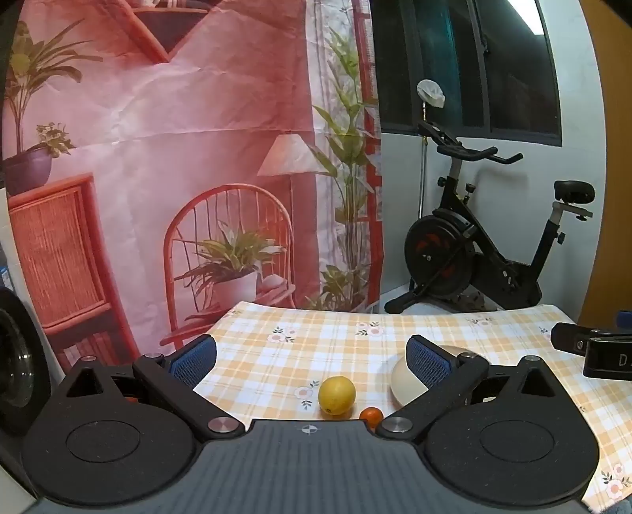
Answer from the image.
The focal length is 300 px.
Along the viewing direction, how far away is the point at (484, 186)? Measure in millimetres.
Approximately 1437 mm
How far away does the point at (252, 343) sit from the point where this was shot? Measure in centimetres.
Approximately 60 cm
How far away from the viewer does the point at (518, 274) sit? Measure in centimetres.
Approximately 110 cm
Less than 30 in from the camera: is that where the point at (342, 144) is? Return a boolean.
False
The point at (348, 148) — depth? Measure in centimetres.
Approximately 99 cm
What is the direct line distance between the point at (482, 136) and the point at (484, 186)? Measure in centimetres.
Approximately 32 cm
